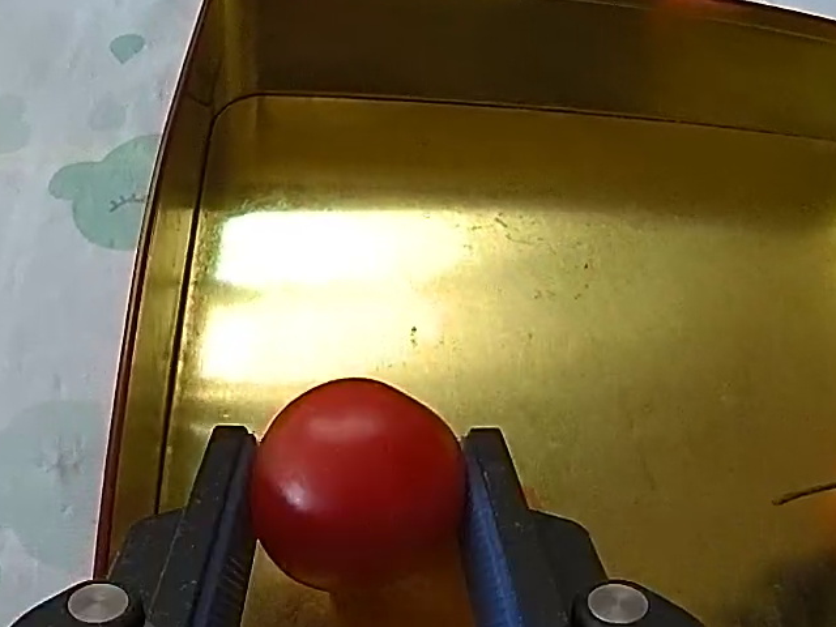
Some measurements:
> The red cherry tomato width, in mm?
29
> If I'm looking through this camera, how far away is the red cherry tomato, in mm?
102
